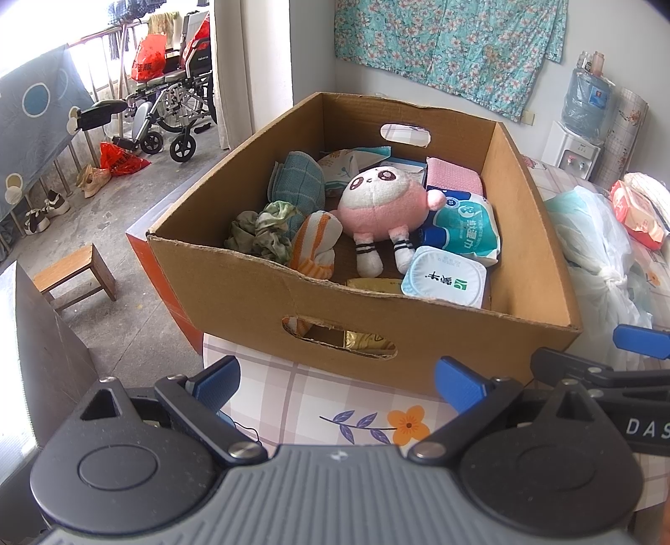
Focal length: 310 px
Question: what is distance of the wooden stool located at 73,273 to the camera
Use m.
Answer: 0.756 metres

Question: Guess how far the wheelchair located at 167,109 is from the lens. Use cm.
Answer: 126.5 centimetres

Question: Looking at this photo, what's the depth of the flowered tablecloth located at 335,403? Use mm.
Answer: 254 millimetres

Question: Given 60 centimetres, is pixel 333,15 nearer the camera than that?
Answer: no

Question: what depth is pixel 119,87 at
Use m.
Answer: 1.319 metres

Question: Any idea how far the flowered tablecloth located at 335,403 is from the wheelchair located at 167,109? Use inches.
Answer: 65.6 inches

